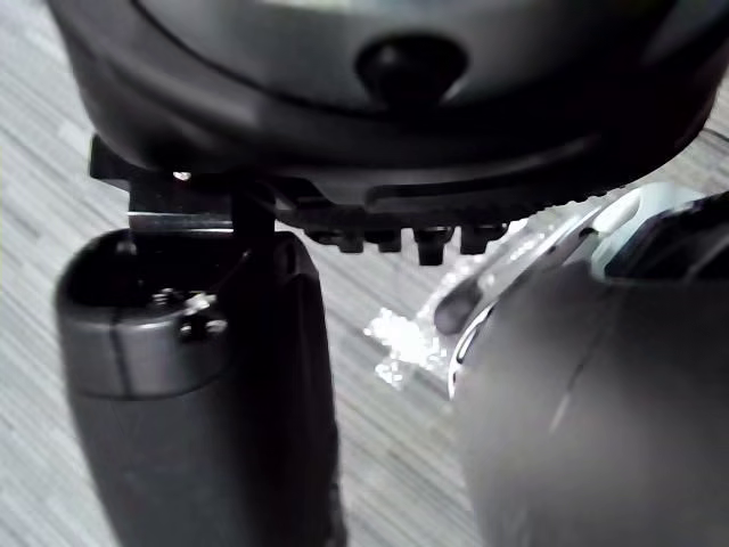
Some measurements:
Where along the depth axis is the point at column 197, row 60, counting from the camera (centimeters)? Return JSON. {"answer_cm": 4.5}
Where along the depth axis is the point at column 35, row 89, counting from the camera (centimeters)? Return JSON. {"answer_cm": 66.4}
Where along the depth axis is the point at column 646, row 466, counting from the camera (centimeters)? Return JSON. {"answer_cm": 7.5}
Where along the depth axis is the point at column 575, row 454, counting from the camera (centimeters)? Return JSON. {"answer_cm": 9.2}
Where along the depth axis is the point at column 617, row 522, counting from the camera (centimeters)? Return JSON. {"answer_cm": 7.6}
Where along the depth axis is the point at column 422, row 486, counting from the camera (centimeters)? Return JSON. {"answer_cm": 72.5}
